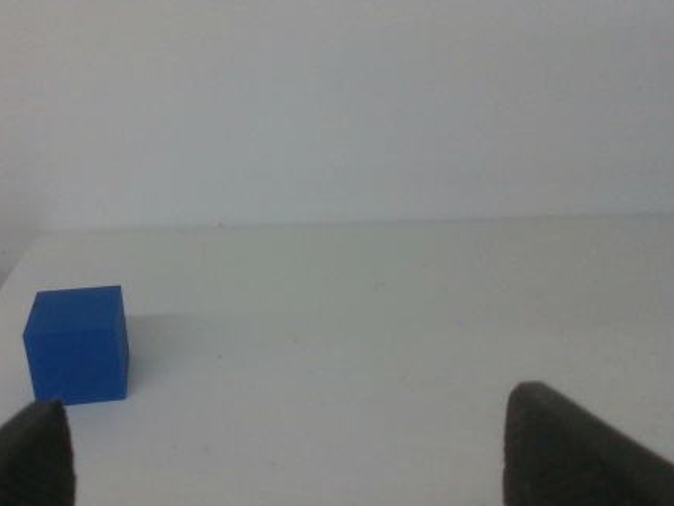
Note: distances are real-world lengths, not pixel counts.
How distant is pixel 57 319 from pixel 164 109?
0.262 meters

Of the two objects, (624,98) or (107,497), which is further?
(624,98)

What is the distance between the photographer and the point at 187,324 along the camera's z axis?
49.7 cm

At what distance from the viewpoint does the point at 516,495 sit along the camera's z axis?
11.6cm

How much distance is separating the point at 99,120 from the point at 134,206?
0.083 metres

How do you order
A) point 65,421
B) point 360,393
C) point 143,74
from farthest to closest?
point 143,74
point 360,393
point 65,421

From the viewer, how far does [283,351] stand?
18.41 inches

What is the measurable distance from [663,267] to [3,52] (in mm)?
555

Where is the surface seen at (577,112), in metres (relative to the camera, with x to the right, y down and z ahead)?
(0.204, -0.120, 0.630)

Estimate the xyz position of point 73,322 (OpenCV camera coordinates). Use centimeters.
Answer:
(-14.9, 3.9, 39.1)

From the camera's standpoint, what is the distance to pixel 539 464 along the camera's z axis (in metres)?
0.107

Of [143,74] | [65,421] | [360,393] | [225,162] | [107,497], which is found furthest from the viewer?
[225,162]

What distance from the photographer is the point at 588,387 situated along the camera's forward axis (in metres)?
0.432

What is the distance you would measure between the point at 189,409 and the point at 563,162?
0.409 m

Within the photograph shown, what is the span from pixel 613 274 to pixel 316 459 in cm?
30.8

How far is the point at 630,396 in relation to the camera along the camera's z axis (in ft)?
1.390

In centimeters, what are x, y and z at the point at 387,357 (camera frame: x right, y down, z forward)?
(3.2, 6.7, 46.0)

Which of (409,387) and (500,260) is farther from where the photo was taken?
(500,260)

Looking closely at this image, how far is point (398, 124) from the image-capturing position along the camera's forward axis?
62.3cm

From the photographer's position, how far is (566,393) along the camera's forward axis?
42.7 centimetres

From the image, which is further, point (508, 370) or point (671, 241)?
point (671, 241)

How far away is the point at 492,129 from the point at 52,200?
39.6 cm

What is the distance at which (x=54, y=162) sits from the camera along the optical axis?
0.615 m
